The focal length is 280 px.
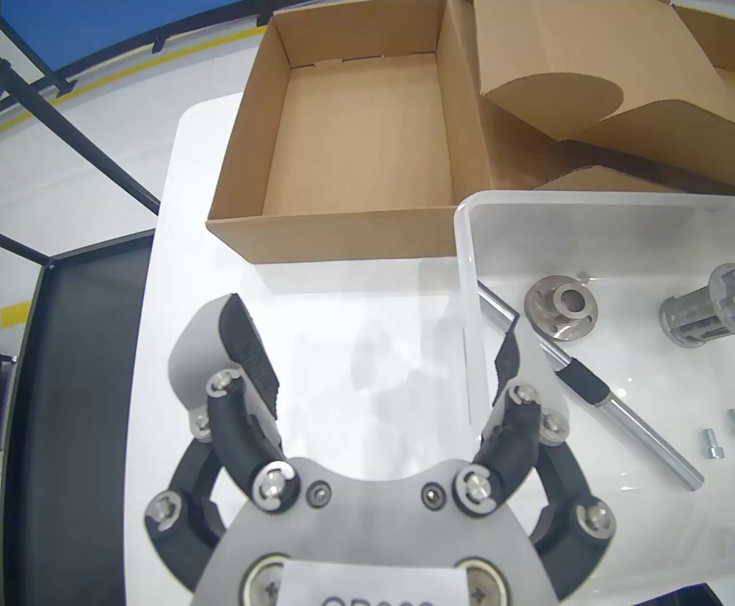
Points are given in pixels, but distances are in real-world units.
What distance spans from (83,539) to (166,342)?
0.429 meters

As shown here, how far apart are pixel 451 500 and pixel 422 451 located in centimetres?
18.3

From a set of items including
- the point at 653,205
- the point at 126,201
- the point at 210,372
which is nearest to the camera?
the point at 210,372

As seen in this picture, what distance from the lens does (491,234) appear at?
19.0 cm

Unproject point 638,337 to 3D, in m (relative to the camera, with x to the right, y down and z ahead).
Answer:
(0.249, 0.029, 0.229)

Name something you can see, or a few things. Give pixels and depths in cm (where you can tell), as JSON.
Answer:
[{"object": "clear plastic tray", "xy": [467, 276]}, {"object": "toothed pulley", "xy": [696, 319]}, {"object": "flanged hub", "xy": [562, 306], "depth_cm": 21.4}, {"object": "long steel rod", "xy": [597, 392], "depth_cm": 19.3}]

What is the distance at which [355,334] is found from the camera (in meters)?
0.257

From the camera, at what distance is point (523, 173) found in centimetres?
20.4

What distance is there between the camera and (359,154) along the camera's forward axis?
0.313m

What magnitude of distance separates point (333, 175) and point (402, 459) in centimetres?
29.4

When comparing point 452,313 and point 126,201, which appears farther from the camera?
point 126,201

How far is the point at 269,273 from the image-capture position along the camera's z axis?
292 mm

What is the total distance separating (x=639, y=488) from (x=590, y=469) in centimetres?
4.3

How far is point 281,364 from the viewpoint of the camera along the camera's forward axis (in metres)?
0.264

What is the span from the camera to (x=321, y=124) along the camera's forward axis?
1.095 ft

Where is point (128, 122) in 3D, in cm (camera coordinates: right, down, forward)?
(-135.1, -107.2, 150.0)

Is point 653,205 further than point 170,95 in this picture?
No

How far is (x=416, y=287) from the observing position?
25.9 centimetres
